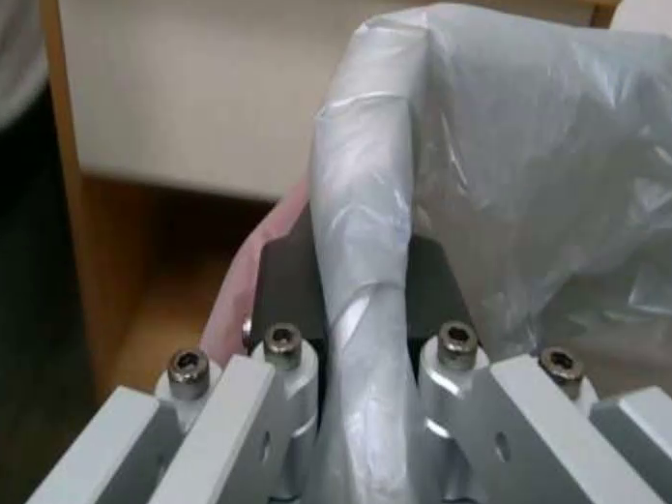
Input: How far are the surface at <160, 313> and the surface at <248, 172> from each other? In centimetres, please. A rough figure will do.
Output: They're about 27 centimeters apart.
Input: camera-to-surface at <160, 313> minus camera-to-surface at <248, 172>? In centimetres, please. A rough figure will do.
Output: The surface at <160, 313> sits 20 centimeters further back.
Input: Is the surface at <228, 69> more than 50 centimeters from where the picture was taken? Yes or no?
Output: No
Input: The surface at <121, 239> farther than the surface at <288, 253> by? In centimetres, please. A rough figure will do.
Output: by 36 centimeters
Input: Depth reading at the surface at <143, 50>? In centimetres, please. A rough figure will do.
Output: Roughly 32 centimeters.
